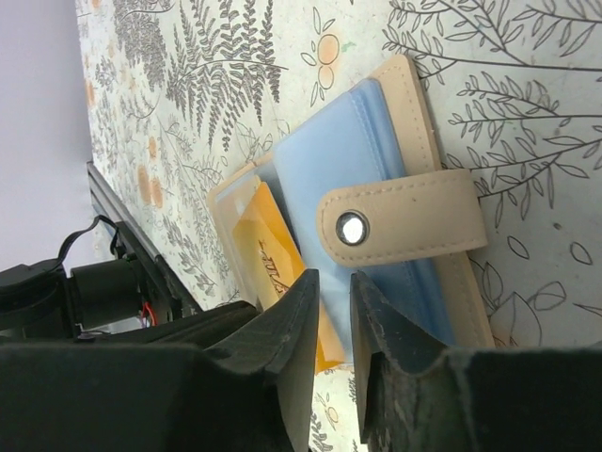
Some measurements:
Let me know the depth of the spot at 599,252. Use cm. 8.7cm
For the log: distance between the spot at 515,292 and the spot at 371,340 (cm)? 4.9cm
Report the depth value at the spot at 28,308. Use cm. 35.0cm
